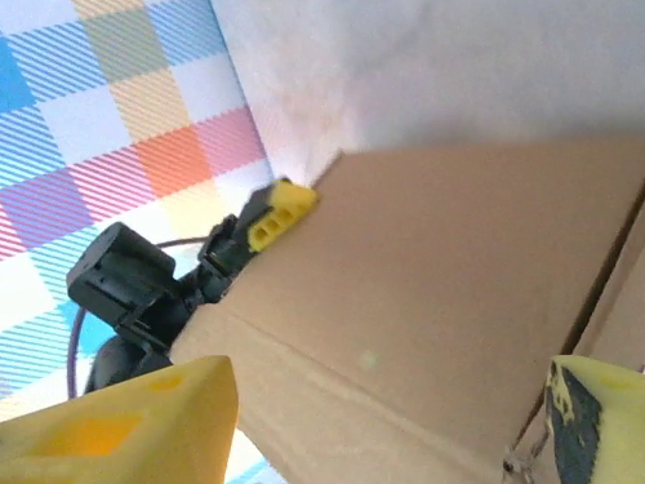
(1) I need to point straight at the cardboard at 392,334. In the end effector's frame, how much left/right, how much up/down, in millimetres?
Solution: right 3; down 96
